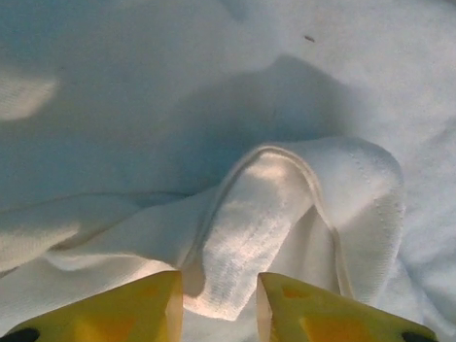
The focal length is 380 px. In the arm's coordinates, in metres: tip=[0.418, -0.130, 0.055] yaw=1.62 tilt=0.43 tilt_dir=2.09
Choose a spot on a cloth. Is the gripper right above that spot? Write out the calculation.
Cloth: at (143, 98)
Spot straight below the gripper: (211, 280)
Gap right in the picture ≈ -0.009 m
Gap up in the picture ≈ 0.043 m
Picture right, in the arm's axes = (cos(yaw), sin(yaw)) = (cos(1.62), sin(1.62)) = (-0.049, 0.999)
Picture up, in the arm's axes = (-sin(yaw), cos(yaw)) = (-0.999, -0.049)
Move = gap right * picture right + gap up * picture up = -0.009 * (-0.049, 0.999) + 0.043 * (-0.999, -0.049) = (-0.043, -0.011) m
New position = tip + move = (0.418, -0.130) + (-0.043, -0.011) = (0.375, -0.141) m
Length of the move = sqrt((-0.043)^2 + (-0.011)^2) = 0.044 m
Lined up (within 0.02 m)? 0.044 >= 0.02, so no
